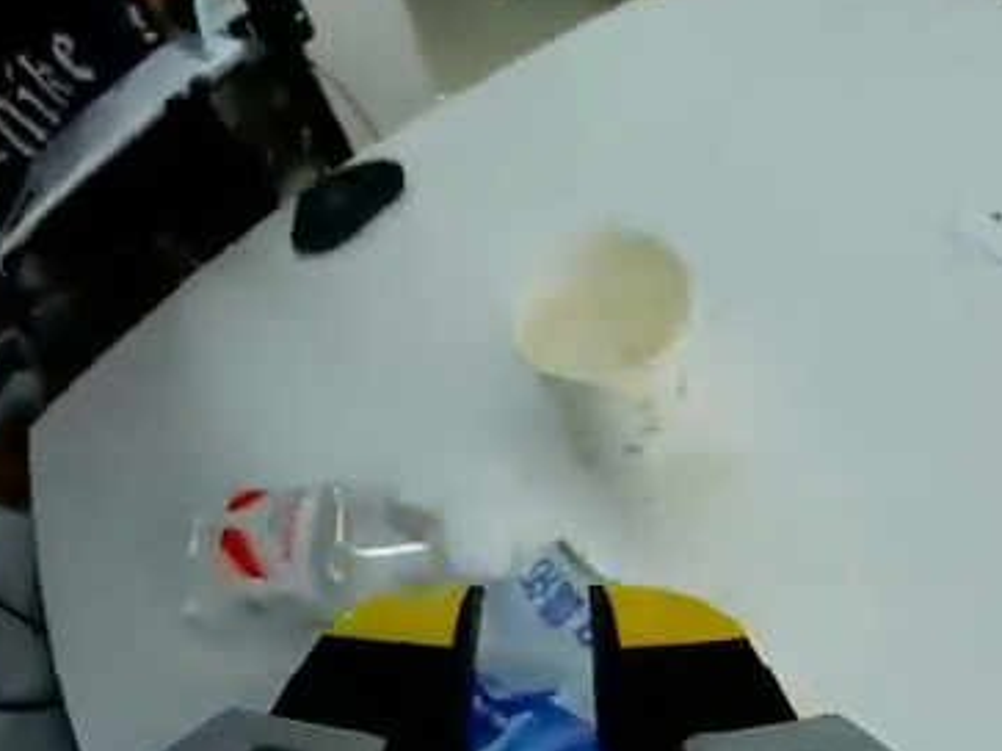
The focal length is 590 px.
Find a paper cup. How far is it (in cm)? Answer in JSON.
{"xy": [603, 329], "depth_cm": 19.7}
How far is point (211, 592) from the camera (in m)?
0.242
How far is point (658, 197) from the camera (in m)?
0.364
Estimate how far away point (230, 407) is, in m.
0.333
